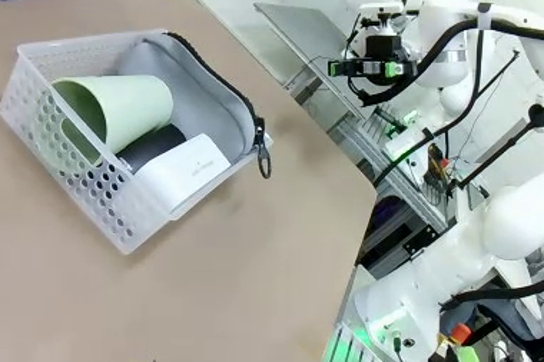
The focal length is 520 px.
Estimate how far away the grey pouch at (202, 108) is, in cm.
62.9
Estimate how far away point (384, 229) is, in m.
2.178
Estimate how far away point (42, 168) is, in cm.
46.0
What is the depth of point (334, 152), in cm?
107.3
